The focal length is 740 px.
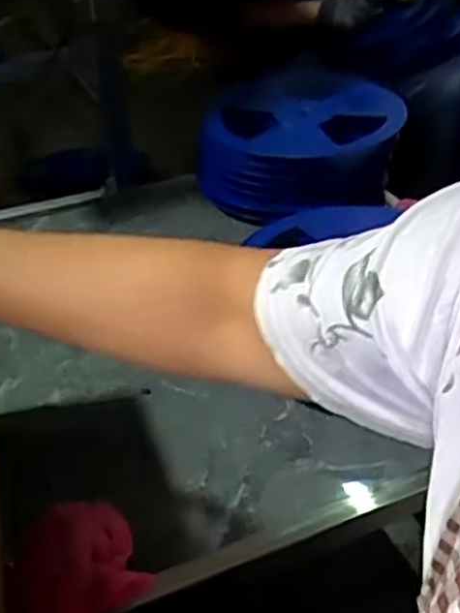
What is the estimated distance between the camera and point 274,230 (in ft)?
3.346

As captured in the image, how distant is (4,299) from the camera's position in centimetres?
43.5

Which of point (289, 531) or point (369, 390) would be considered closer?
point (369, 390)

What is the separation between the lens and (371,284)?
31.7 centimetres

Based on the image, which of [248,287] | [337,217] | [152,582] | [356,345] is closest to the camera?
[356,345]

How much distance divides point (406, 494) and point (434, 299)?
525 mm

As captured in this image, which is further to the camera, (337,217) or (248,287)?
(337,217)

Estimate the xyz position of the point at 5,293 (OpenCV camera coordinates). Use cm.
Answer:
(-13.1, -0.7, 43.1)

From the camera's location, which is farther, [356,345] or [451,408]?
[356,345]

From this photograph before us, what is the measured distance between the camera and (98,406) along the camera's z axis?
0.922 m

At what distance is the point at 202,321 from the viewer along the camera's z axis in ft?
1.415

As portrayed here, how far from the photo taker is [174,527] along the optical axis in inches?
29.02

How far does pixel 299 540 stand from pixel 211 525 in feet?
0.294

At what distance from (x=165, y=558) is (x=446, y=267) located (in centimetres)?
51.4

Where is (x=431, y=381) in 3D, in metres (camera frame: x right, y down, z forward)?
(0.083, 0.031, 0.304)

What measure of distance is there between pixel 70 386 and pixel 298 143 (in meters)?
0.529

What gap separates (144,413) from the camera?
92.5 centimetres

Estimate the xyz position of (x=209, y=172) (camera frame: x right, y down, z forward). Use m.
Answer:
(-0.033, -0.216, 1.211)

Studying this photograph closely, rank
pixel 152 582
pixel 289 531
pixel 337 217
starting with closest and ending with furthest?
pixel 152 582
pixel 289 531
pixel 337 217

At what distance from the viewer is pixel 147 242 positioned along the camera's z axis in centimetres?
43.7

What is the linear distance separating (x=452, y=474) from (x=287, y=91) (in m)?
1.120

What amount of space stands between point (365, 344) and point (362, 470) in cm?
50.0

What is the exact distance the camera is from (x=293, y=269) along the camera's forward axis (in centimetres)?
37.5
